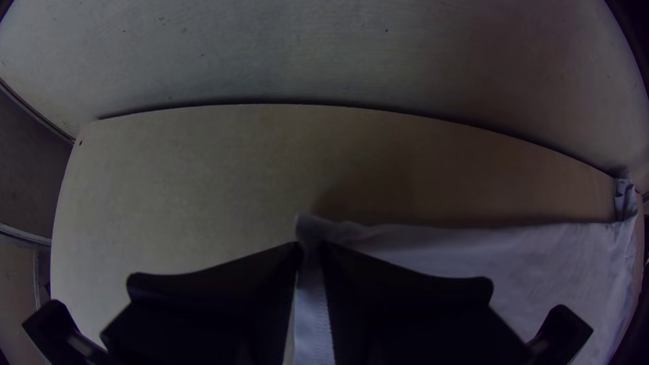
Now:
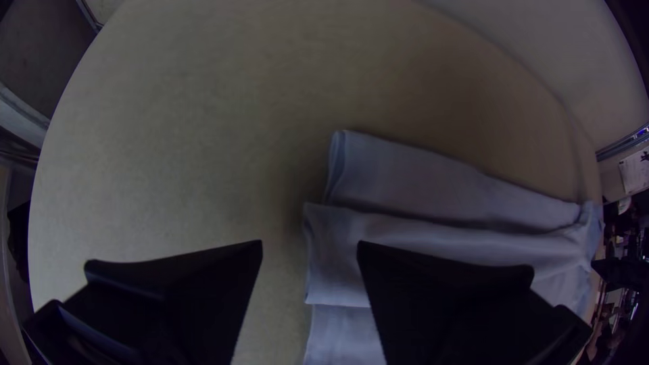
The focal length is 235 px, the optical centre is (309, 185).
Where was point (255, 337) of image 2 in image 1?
out of view
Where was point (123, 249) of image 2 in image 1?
out of view
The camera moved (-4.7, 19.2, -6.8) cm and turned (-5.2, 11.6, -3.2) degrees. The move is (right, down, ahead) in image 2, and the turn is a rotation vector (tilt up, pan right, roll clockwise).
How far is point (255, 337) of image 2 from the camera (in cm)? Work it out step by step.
In image 1: out of view, so can't triangulate
Depth: about 12.0 cm
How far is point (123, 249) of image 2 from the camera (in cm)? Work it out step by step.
In image 1: out of view, so can't triangulate
Depth: about 12.1 cm
